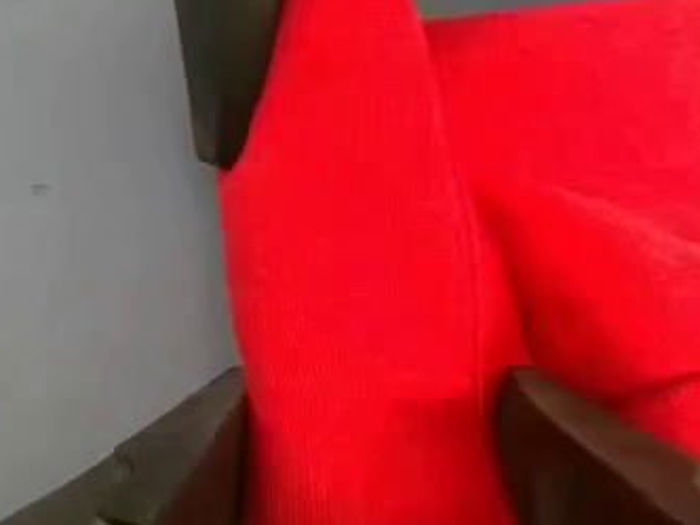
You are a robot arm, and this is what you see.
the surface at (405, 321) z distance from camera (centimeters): 10.0
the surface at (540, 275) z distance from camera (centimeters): 11.5
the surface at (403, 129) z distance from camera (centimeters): 10.4
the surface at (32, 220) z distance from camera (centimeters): 11.7
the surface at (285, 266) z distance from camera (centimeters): 10.0
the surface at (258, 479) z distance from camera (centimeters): 9.2
